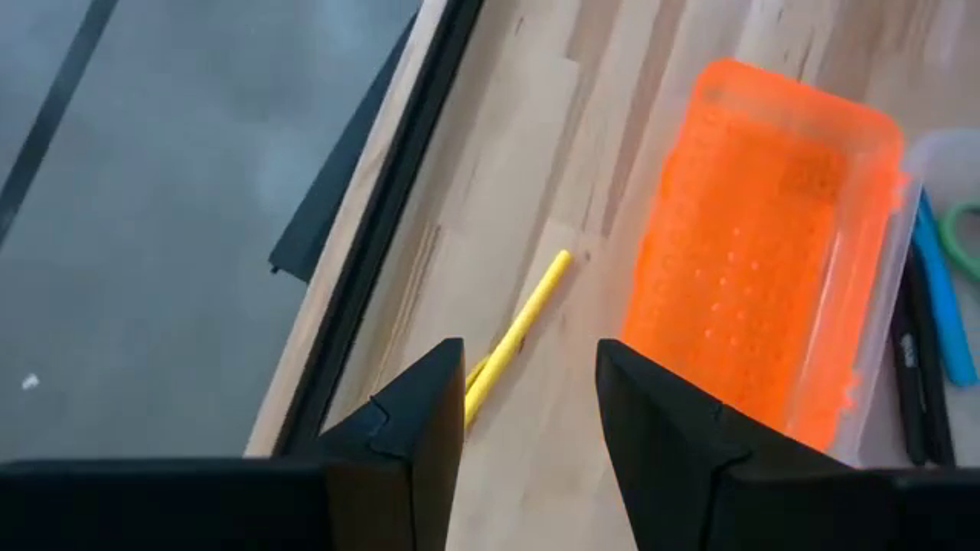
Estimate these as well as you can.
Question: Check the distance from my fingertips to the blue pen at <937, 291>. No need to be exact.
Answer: ~33 centimeters

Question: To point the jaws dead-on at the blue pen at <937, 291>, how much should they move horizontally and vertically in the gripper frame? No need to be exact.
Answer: 26 centimeters right; 5 centimeters down

